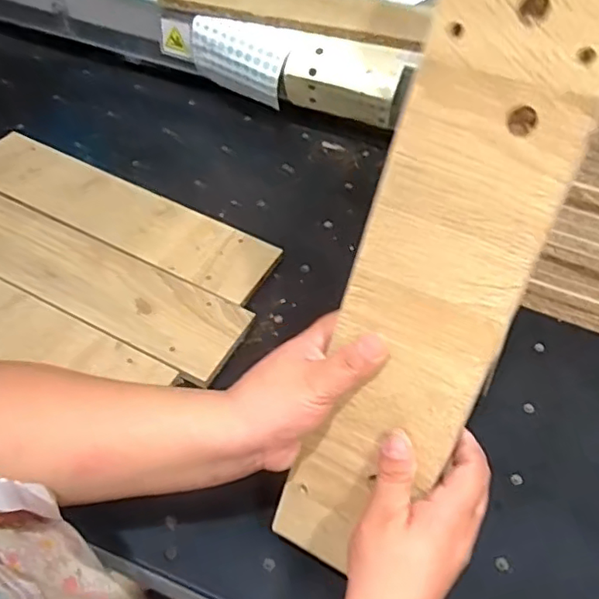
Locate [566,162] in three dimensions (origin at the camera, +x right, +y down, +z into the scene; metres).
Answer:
(0.128, -0.065, 0.295)

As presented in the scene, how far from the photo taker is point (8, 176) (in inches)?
25.23

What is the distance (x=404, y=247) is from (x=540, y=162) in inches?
3.10

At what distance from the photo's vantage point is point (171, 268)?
58.4 cm

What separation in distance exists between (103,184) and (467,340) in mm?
474

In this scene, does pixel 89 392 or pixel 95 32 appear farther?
pixel 95 32

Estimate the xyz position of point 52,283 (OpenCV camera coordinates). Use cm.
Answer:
(-24.0, -1.5, 56.0)

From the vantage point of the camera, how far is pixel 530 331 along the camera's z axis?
0.595 metres

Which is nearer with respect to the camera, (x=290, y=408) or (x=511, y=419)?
(x=290, y=408)

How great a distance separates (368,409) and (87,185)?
0.443 m

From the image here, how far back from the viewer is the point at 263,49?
2.315ft

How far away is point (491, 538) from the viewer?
0.462m

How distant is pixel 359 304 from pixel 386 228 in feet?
0.155

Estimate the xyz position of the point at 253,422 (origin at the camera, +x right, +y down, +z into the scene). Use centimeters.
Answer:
(-2.8, 7.4, 34.5)

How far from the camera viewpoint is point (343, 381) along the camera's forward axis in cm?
34.7

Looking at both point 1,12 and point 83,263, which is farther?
point 1,12

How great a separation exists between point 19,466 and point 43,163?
0.426 m

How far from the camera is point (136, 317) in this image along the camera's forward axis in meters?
0.548

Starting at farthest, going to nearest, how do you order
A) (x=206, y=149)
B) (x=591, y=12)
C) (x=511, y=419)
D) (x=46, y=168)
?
(x=206, y=149)
(x=46, y=168)
(x=511, y=419)
(x=591, y=12)

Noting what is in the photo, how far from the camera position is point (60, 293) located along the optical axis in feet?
1.819

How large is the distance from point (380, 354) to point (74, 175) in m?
0.464

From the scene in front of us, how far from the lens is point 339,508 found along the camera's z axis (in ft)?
1.262

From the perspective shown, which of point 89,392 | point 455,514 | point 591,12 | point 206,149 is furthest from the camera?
point 206,149
